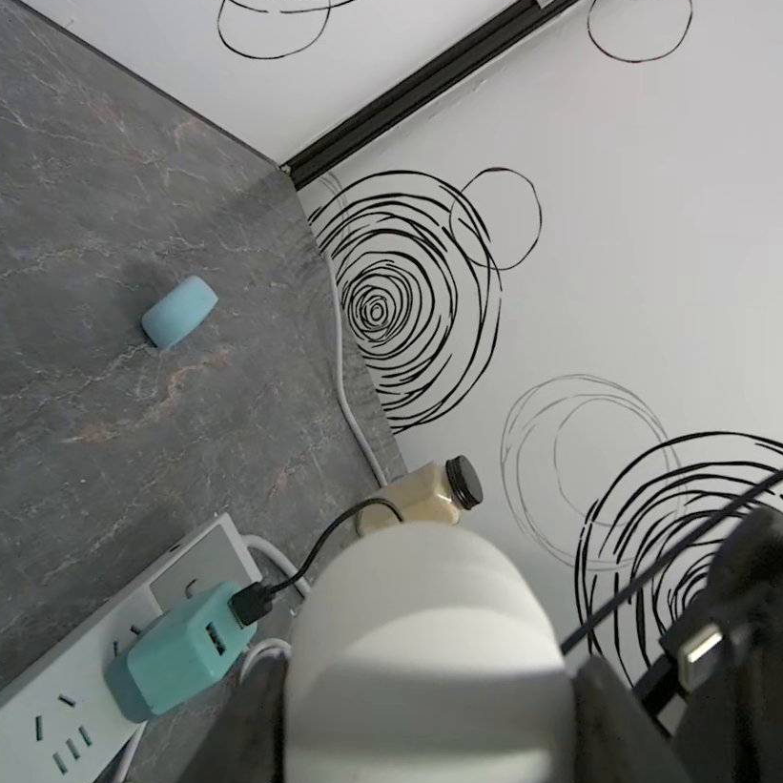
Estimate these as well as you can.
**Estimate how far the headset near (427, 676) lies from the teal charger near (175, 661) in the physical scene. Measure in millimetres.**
216 millimetres.

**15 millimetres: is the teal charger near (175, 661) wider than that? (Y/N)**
Y.

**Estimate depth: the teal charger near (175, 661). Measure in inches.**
9.9 inches.

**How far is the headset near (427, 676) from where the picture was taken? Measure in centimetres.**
8.1 centimetres.

